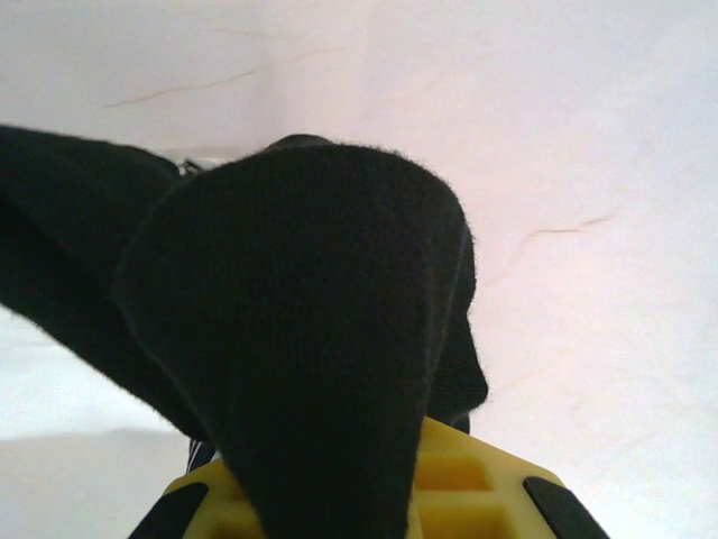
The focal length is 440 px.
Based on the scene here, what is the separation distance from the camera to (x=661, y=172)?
345mm

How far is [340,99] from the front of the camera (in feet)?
1.104

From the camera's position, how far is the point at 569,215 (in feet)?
1.098

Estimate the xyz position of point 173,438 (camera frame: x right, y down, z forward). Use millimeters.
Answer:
(-125, 113, 293)

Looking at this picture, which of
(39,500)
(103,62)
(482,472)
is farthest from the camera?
(103,62)

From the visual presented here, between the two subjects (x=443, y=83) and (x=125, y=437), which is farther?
(x=443, y=83)

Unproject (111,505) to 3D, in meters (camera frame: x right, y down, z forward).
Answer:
(-0.162, 0.154, 0.284)

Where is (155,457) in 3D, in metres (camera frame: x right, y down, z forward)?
(-0.136, 0.125, 0.290)

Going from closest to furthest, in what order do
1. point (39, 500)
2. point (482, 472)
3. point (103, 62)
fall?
point (482, 472)
point (39, 500)
point (103, 62)

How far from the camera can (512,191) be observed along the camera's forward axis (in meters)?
0.335

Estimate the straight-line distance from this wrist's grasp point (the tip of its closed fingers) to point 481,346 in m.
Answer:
0.239

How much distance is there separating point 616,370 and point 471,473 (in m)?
0.306

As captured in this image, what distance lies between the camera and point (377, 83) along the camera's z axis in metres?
0.341

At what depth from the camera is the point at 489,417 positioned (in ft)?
1.011

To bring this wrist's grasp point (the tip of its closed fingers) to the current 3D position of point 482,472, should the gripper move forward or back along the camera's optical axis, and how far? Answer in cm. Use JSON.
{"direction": "back", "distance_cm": 2.7}

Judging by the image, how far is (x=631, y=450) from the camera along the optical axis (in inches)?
12.24

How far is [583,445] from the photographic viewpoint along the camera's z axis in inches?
12.18

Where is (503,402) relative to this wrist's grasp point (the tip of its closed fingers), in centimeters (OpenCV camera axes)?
(10.0, 5.9, 21.7)

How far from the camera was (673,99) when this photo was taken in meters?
0.356

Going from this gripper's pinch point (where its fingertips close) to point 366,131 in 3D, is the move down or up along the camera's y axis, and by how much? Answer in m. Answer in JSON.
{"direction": "up", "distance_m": 0.138}

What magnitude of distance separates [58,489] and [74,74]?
291 mm

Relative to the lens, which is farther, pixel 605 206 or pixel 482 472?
pixel 605 206

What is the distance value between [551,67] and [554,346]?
0.221 meters

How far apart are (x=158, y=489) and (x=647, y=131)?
0.448 metres

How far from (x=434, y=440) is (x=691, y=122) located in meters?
0.405

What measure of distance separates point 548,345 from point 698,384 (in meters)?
0.117
